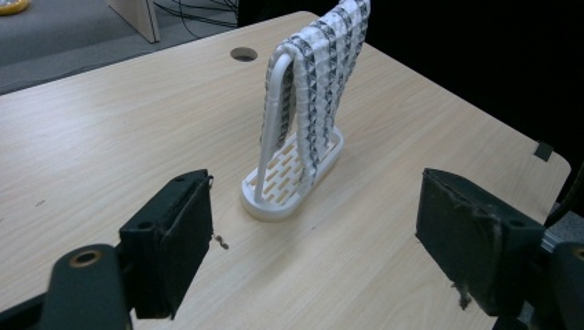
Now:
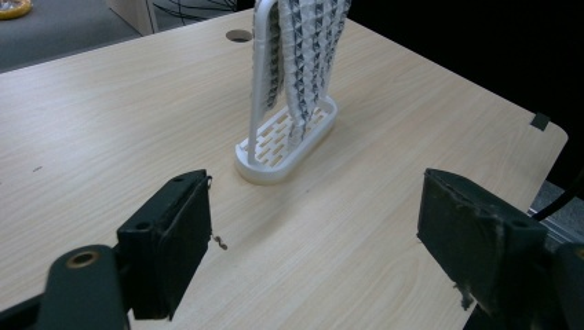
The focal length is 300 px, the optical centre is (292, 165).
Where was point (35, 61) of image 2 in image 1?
[32, 59]
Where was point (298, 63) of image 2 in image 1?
[311, 117]
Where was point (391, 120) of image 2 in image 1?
[397, 149]
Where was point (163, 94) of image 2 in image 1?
[167, 119]
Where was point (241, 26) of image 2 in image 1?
[246, 44]
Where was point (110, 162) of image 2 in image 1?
[115, 196]
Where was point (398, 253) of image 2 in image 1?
[403, 296]
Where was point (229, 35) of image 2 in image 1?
[233, 52]
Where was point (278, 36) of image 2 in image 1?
[292, 89]
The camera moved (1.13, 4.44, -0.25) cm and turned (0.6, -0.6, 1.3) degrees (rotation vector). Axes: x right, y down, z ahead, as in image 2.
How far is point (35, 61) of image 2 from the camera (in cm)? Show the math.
Same point in image 1: (32, 59)
Lens distortion: small
Corrected for the turn = (32, 59) rotated by (-0.6, 0.6, -1.3) degrees = (36, 69)
Parallax in y = 69 - 61 = 8 px, too small to triangulate
Estimated depth: about 146.0 cm
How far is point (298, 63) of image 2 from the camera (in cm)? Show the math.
Same point in image 1: (311, 117)
Lens distortion: small
Corrected for the turn = (311, 117) rotated by (-0.6, 0.6, -1.3) degrees = (313, 120)
Parallax in y = 120 - 63 = 57 px
Pixels from centre = 120 - 165 = -45 px
Depth = (focal length * move down - pixels from centre * move ahead) / parallax = (300 * 4.44 - (-45) * (-0.25)) / 57 = (1332 - 11.25) / 57 = 1320.75 / 57 = 23.2 cm
